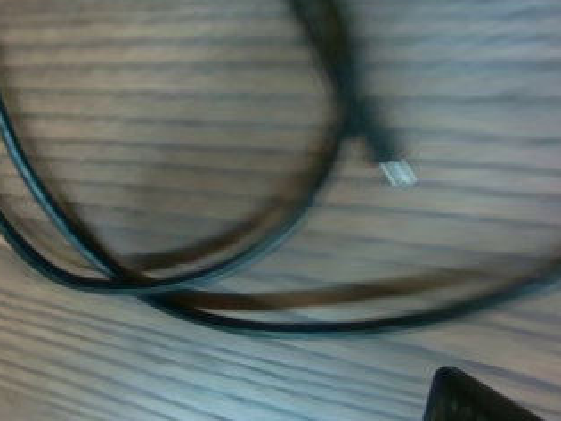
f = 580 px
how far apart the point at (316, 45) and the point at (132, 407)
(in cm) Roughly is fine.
13 cm.
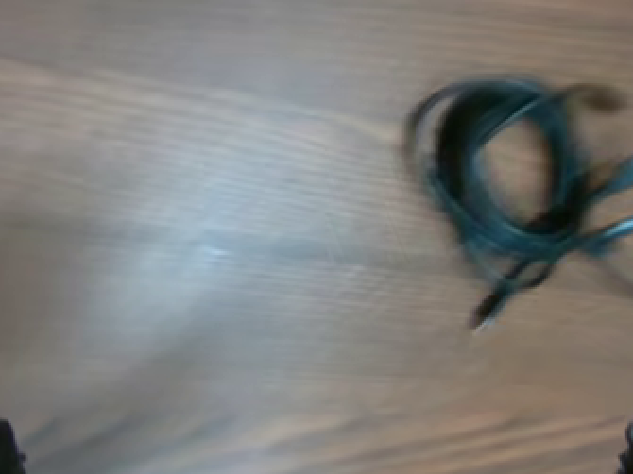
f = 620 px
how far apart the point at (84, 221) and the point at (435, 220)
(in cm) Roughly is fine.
19 cm.
